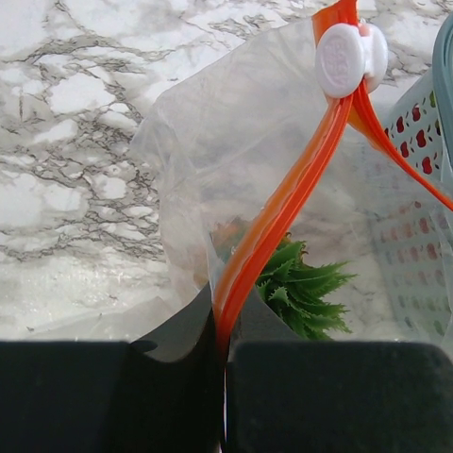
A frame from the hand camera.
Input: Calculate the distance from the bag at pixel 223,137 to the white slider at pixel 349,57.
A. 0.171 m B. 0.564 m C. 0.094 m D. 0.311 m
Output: D.
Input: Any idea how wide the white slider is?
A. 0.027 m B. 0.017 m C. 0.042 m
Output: B.
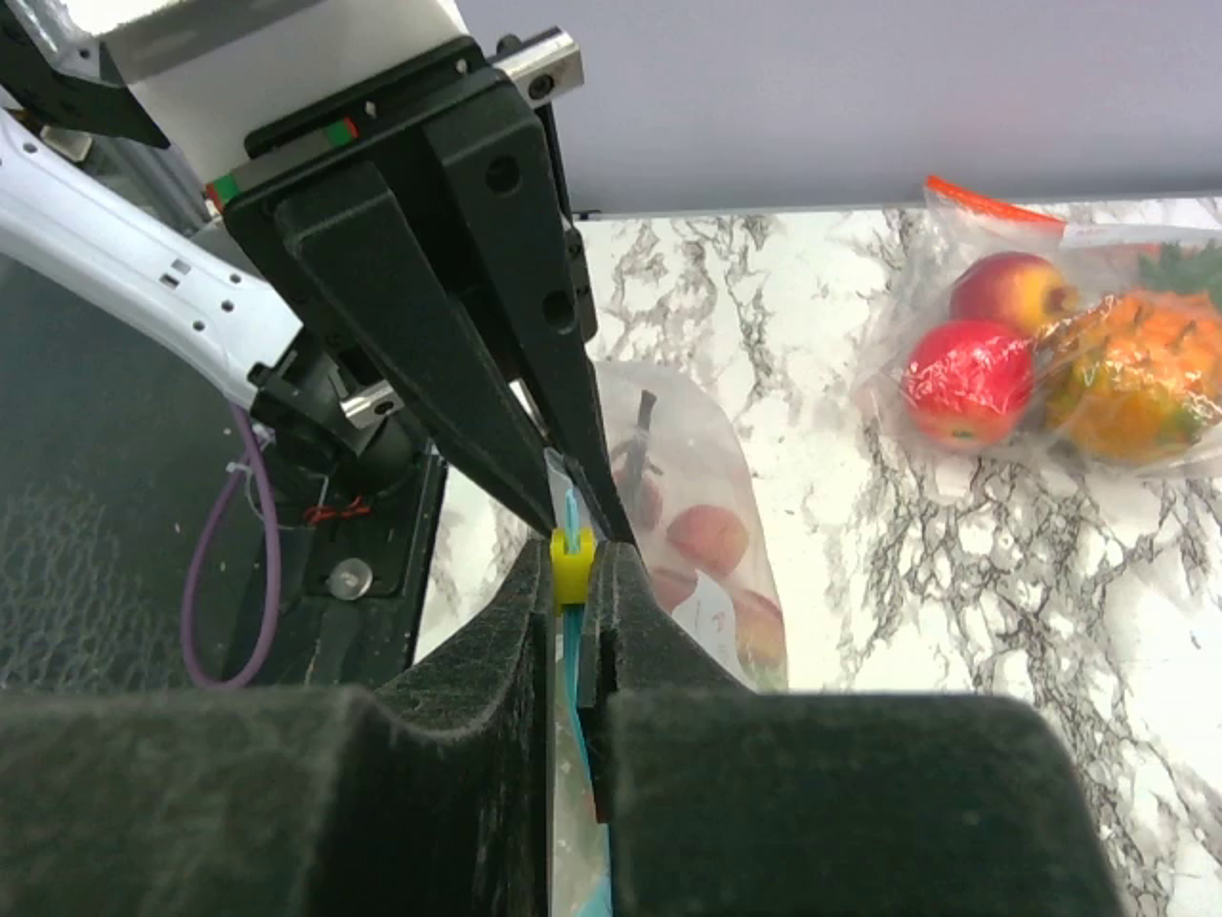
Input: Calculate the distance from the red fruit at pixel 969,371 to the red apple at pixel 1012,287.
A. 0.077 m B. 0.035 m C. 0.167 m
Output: A.
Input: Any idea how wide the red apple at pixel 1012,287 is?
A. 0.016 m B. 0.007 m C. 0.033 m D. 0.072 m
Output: D.
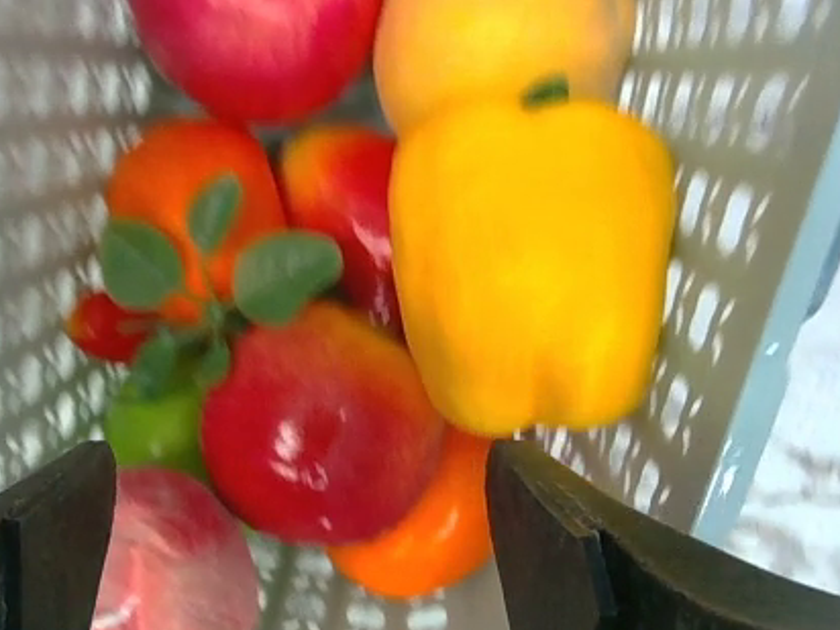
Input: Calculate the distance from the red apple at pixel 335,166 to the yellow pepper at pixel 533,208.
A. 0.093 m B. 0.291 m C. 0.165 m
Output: A.
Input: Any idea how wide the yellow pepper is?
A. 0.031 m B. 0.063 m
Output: B.
